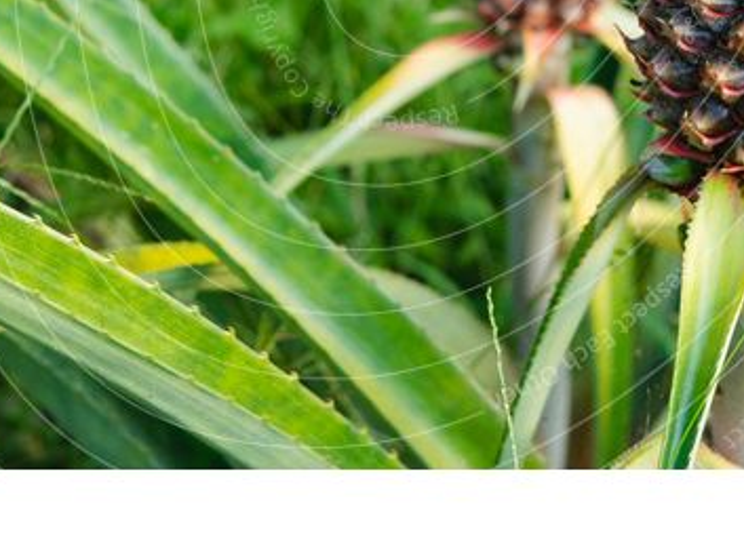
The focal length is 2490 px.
The scene depth at the long green leaf at x=616, y=289 is 96.5 cm.
To grasp the long green leaf at x=616, y=289, the gripper must open about 2.7 cm.
A gripper closing on the pineapple stem at x=538, y=236 needs an opening of about 2.2 cm.
The depth of the pineapple stem at x=538, y=236 is 105.8 cm.
